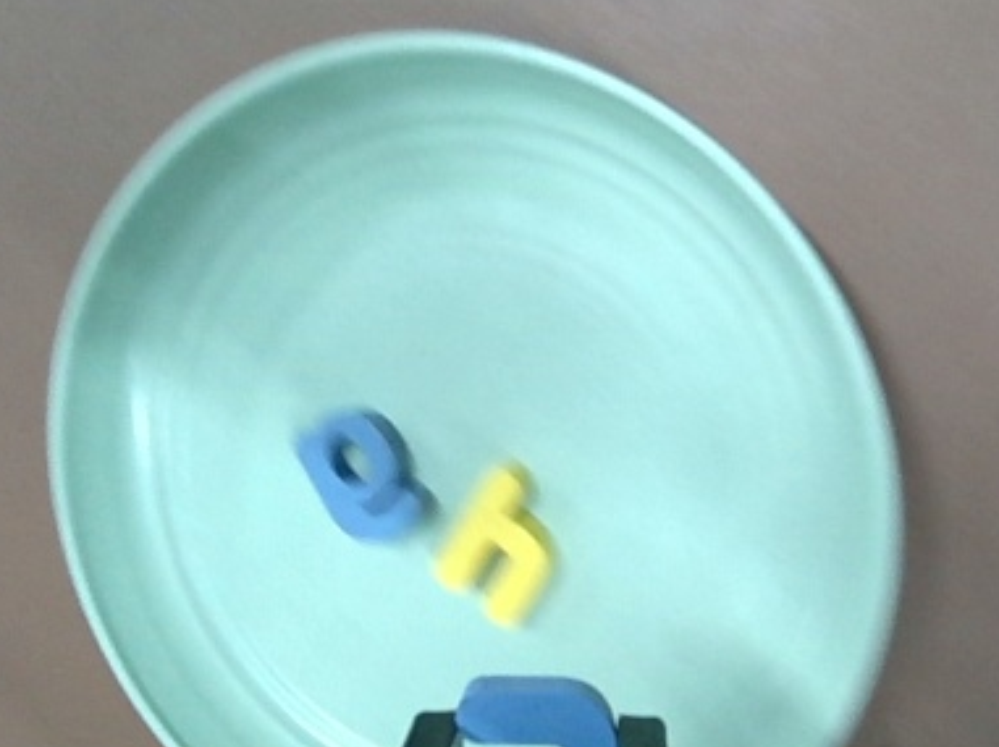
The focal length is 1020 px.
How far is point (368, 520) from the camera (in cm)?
24.5
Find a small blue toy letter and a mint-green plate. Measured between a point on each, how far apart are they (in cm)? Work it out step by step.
Small blue toy letter: pixel (357, 459), depth ≈ 24.9 cm
Mint-green plate: pixel (449, 231), depth ≈ 23.4 cm
Difference in the image plane ≈ 5.8 cm
Depth difference = 24.9 - 23.4 = 1.5 cm
Distance = √(difference in the image plane² + depth difference²) = √(5.8² + 1.5²) = 6.0 cm
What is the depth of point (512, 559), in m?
0.236
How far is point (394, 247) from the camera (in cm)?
23.8
